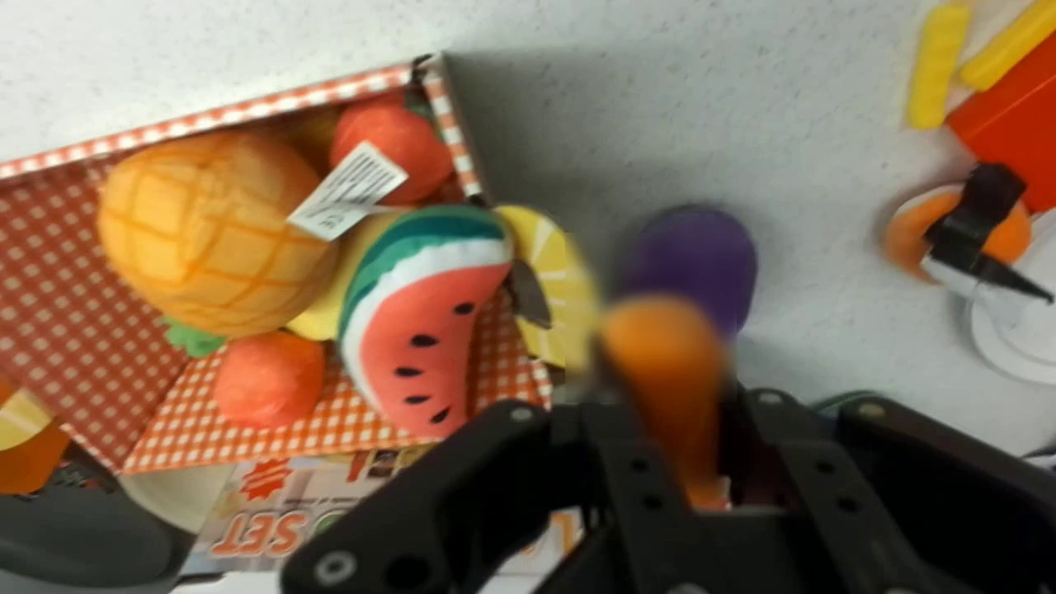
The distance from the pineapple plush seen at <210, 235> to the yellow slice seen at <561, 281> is 12 centimetres.
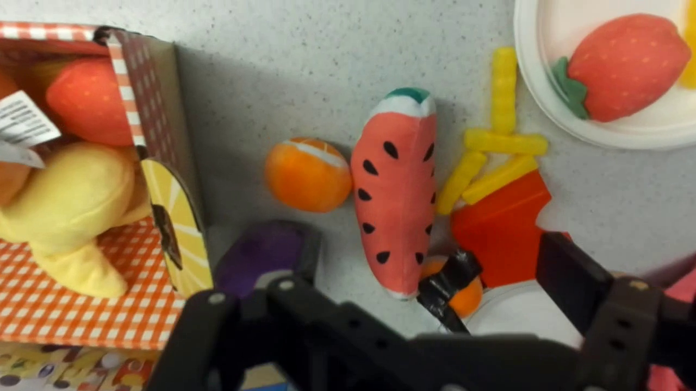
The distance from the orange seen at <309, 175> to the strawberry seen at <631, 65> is 17 centimetres.
